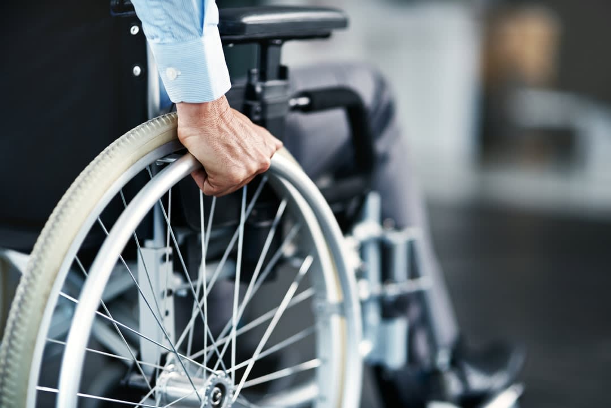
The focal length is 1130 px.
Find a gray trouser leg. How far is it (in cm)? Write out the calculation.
Location: (391, 166)
Edge pixels: (313, 66), (457, 335)
Size in pixels = sqrt((457 - 313)^2 + (335 - 66)^2) = 305 px
Real size ≈ 50.1 cm
Distance = focal length * real size / size in pixels = 1130 * 50.1 / 305 = 185.6 cm
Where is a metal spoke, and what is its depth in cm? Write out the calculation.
Location: (237, 283)
Edge pixels: (231, 382), (244, 185)
Size in pixels = sqrt((244 - 231)^2 + (382 - 185)^2) = 197 px
Real size ≈ 24.6 cm
Distance = focal length * real size / size in pixels = 1130 * 24.6 / 197 = 141.1 cm
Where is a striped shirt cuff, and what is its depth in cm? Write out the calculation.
Location: (193, 68)
Edge pixels: (155, 59), (228, 76)
Size in pixels = sqrt((228 - 155)^2 + (76 - 59)^2) = 75 px
Real size ≈ 8.3 cm
Distance = focal length * real size / size in pixels = 1130 * 8.3 / 75 = 125.1 cm
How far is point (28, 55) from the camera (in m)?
1.387
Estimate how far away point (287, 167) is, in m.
1.334
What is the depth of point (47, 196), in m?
1.417
